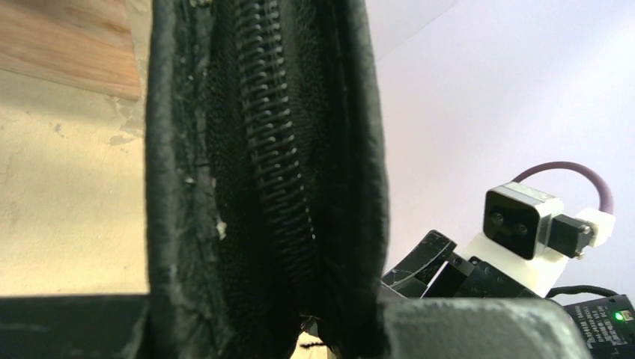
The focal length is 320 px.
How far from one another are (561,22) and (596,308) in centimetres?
63.6

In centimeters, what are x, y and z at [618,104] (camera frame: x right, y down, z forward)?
(51.9, -13.7, 55.8)

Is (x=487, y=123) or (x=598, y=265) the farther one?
(x=487, y=123)

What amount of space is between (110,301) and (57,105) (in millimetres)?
461

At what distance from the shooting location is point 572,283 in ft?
1.844

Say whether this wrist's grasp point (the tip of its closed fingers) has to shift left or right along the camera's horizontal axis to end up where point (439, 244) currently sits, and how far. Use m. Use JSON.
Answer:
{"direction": "right", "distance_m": 0.095}

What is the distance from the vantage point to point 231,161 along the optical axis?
66mm

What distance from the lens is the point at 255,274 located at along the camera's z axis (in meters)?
0.069

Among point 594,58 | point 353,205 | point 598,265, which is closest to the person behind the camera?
point 353,205

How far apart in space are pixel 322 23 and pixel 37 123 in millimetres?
427

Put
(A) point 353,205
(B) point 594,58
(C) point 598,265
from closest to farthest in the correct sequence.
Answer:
(A) point 353,205
(C) point 598,265
(B) point 594,58

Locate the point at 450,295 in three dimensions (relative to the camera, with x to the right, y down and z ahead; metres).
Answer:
(0.091, 0.080, 0.228)

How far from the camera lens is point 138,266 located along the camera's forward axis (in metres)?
0.373

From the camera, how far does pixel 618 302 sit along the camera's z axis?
221mm

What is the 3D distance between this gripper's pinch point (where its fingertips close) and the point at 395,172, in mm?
692

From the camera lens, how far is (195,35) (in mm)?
61

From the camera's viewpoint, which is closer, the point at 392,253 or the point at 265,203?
the point at 265,203

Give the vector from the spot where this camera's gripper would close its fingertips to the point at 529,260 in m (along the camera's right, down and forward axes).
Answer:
(0.148, 0.029, 0.068)

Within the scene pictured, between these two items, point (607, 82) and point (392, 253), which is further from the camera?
point (392, 253)

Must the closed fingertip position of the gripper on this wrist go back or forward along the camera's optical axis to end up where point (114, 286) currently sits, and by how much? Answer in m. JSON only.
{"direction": "forward", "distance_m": 0.197}

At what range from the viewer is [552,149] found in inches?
24.04

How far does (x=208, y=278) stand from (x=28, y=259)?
1.176 feet

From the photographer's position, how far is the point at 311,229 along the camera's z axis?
70 mm

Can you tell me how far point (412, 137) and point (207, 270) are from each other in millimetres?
788

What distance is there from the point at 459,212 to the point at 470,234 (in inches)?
2.01

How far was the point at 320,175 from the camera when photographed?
7.0cm

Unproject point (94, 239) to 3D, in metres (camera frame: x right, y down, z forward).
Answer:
(-0.250, 0.063, 0.349)
